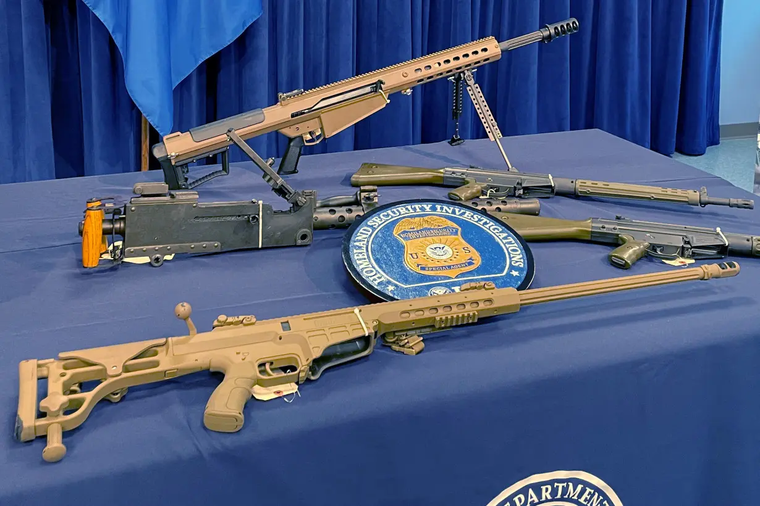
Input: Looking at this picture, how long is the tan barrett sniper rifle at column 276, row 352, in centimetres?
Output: Around 141.1 centimetres, longest side.
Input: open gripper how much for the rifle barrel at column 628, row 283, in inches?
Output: It measures about 1.0 inches.
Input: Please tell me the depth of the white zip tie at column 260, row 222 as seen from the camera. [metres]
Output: That's 2.835 metres.
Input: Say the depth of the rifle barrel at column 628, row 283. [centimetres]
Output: Depth: 248.0 centimetres.
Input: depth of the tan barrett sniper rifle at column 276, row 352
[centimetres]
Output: Close to 225.9 centimetres.
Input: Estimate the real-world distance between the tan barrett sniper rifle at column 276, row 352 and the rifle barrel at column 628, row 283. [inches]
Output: Estimated: 30.8 inches.
